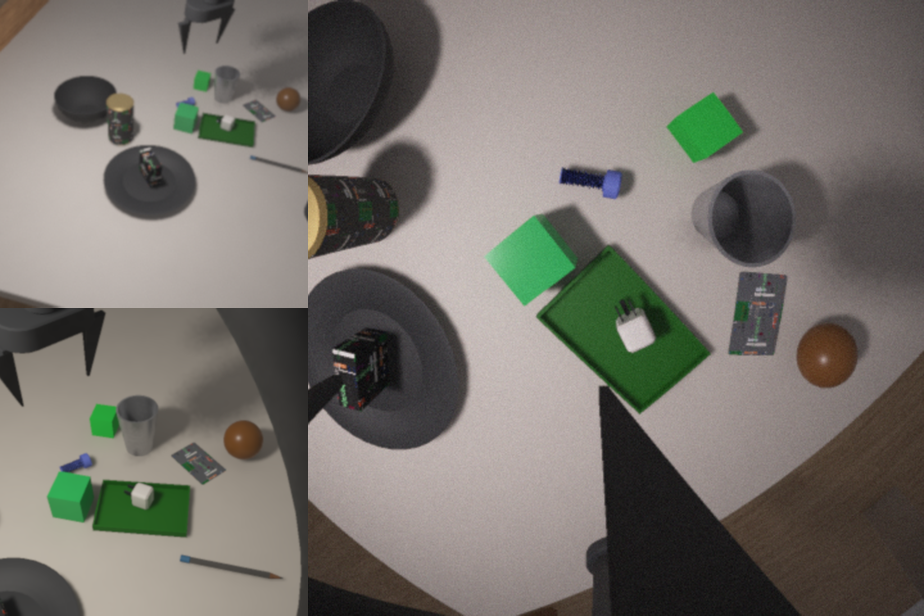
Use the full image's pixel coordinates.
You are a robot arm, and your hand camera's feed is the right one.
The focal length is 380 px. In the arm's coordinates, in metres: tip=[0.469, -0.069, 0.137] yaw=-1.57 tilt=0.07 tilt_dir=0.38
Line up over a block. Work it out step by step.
Block: pixel (531, 258)
Going straight down, the gripper lands at: (538, 276)
Offset right in the picture ≈ -0.005 m
Offset up in the picture ≈ 0.015 m
Picture right, in the arm's axes = (cos(yaw), sin(yaw)) = (cos(-1.57), sin(-1.57)) = (0.001, -1.000)
Picture up, in the arm's axes = (-sin(yaw), cos(yaw)) = (1.000, 0.001)
Move = offset right × picture right + offset up × picture up = -0.005 × (0.001, -1.000) + 0.015 × (1.000, 0.001) = (0.015, 0.005) m
New position = tip + move = (0.469, -0.069) + (0.015, 0.005) = (0.484, -0.064) m
Distance to move = √(0.015² + 0.005²) = 0.016 m
Already lined up (within 0.02 m)? 0.016 < 0.02, so yes
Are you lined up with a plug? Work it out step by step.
Plug: pixel (634, 327)
Going straight down, the gripper lands at: (538, 276)
Offset right in the picture ≈ 0.079 m
Offset up in the picture ≈ -0.047 m
Picture right, in the arm's axes = (cos(yaw), sin(yaw)) = (cos(-1.57), sin(-1.57)) = (0.001, -1.000)
Picture up, in the arm's axes = (-sin(yaw), cos(yaw)) = (1.000, 0.001)
Move = offset right × picture right + offset up × picture up = 0.079 × (0.001, -1.000) + (-0.047) × (1.000, 0.001) = (-0.047, -0.079) m
New position = tip + move = (0.469, -0.069) + (-0.047, -0.079) = (0.422, -0.148) m
Distance to move = √((-0.047)² + (-0.079)²) = 0.092 m
Lined up (within 0.02 m)? 0.092 ≥ 0.02, so no
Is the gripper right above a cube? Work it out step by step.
Cube: pixel (703, 127)
Going straight down, the gripper lands at: (538, 276)
Offset right in the picture ≈ 0.132 m
Offset up in the picture ≈ 0.123 m
Picture right, in the arm's axes = (cos(yaw), sin(yaw)) = (cos(-1.57), sin(-1.57)) = (0.001, -1.000)
Picture up, in the arm's axes = (-sin(yaw), cos(yaw)) = (1.000, 0.001)
Move = offset right × picture right + offset up × picture up = 0.132 × (0.001, -1.000) + 0.123 × (1.000, 0.001) = (0.123, -0.132) m
New position = tip + move = (0.469, -0.069) + (0.123, -0.132) = (0.592, -0.201) m
Distance to move = √(0.123² + (-0.132)²) = 0.180 m
Lined up (within 0.02 m)? 0.180 ≥ 0.02, so no
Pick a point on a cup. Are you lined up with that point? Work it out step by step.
Cup: pixel (746, 217)
Going straight down, the gripper lands at: (538, 276)
Offset right in the picture ≈ 0.180 m
Offset up in the picture ≈ 0.050 m
Picture right, in the arm's axes = (cos(yaw), sin(yaw)) = (cos(-1.57), sin(-1.57)) = (0.001, -1.000)
Picture up, in the arm's axes = (-sin(yaw), cos(yaw)) = (1.000, 0.001)
Move = offset right × picture right + offset up × picture up = 0.180 × (0.001, -1.000) + 0.050 × (1.000, 0.001) = (0.050, -0.180) m
New position = tip + move = (0.469, -0.069) + (0.050, -0.180) = (0.519, -0.249) m
Distance to move = √(0.050² + (-0.180)²) = 0.187 m
Lined up (within 0.02 m)? 0.187 ≥ 0.02, so no
